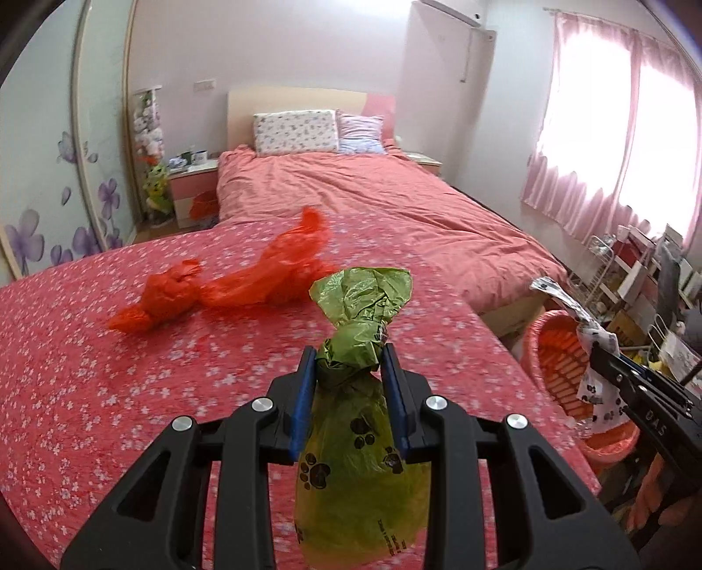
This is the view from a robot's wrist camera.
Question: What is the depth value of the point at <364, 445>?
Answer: about 0.096 m

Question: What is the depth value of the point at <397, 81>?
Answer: about 2.067 m

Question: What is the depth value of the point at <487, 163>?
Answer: about 2.574 m

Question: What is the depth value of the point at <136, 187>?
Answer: about 1.699 m

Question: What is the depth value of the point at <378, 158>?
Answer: about 1.992 m

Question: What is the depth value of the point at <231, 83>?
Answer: about 1.580 m

